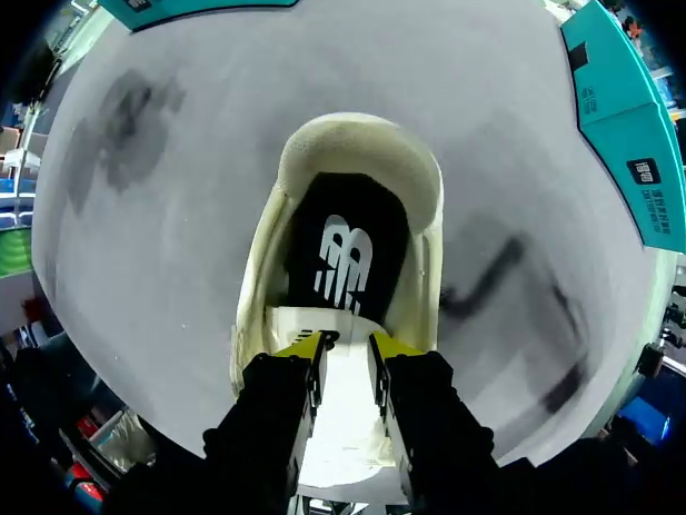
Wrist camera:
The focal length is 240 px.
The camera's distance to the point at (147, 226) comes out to 0.169 m.
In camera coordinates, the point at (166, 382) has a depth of 0.192 m.
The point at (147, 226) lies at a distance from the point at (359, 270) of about 0.206 m.
